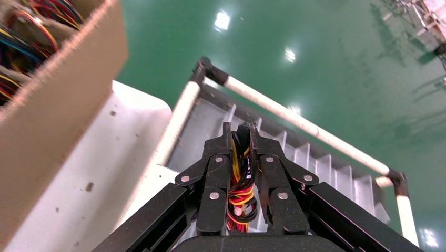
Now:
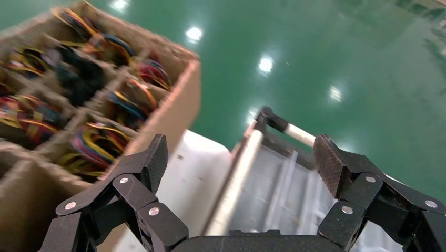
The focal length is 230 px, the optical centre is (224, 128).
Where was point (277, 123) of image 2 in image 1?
[217, 75]
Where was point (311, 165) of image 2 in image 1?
[251, 118]
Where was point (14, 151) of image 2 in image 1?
out of view
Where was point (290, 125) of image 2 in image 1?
[229, 78]
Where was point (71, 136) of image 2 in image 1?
out of view
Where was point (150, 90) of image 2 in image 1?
[47, 26]
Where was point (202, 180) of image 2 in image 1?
[138, 137]
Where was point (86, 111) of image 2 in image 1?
out of view
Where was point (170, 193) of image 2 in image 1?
[103, 151]
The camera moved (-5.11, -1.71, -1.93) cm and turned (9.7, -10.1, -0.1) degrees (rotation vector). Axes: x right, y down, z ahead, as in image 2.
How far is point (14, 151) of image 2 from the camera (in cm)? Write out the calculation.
Match in image 1: out of view, so can't triangulate
Depth by eye: about 26.8 cm
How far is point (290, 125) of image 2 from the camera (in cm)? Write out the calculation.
Match in image 1: (229, 78)
Lens distortion: small
Corrected for the turn = (229, 78) rotated by (-9.7, 10.1, 0.1) degrees = (270, 117)
Shift in x = 270 - 290 = -20 px
Pixels from centre = 270 - 224 = 46 px
Depth = (focal length * move right - pixels from centre * move ahead) / shift = (230 * (-5.11) - 46 * (-1.93)) / (-20) = (-1175.3 - (-88.78)) / (-20) = -1086.52 / (-20) = 54.3 cm
